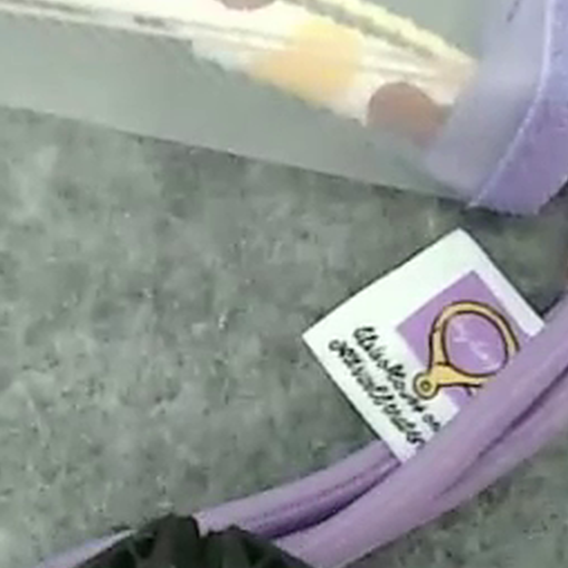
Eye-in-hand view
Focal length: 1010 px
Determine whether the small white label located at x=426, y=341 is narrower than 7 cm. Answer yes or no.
Yes.

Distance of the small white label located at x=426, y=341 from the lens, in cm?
14.4 cm.

